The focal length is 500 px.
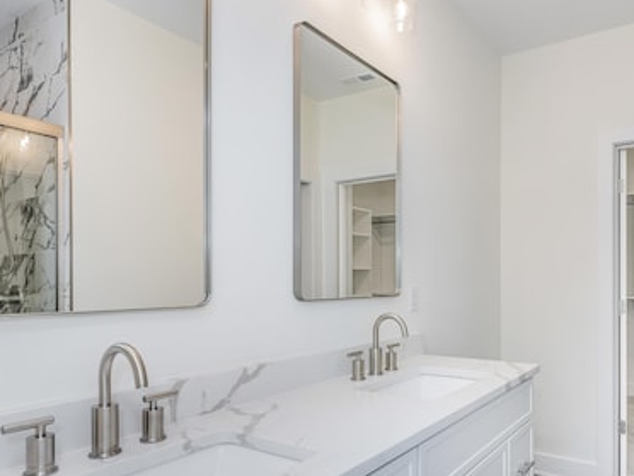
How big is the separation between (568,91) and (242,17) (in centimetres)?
224

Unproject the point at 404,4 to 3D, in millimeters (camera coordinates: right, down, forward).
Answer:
(376, -959, 2098)

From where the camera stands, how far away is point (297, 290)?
1.68 metres

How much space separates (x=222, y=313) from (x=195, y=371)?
172 mm

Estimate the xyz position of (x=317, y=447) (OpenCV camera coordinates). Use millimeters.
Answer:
(6, 440, 1039)

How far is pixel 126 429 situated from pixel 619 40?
3149 millimetres

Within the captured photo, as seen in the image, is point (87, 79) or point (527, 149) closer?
point (87, 79)

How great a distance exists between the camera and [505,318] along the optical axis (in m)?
3.09

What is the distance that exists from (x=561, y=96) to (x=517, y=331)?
59.5 inches

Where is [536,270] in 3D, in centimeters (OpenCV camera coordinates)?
(139, 20, 297)

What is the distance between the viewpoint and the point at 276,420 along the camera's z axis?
1263 millimetres

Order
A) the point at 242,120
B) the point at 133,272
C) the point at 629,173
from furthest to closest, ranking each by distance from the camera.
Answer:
the point at 629,173, the point at 242,120, the point at 133,272

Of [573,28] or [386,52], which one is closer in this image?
[386,52]

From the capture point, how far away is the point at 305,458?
101 centimetres

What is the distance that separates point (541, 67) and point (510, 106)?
30cm

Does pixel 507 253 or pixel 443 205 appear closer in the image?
pixel 443 205

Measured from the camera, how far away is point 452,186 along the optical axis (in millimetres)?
2619

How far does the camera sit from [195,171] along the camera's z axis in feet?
4.64

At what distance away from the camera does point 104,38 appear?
1.29m

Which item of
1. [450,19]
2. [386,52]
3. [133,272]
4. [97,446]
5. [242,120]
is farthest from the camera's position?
[450,19]

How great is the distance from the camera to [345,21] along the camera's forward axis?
199 cm

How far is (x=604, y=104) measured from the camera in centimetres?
279

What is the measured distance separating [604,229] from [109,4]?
260 cm
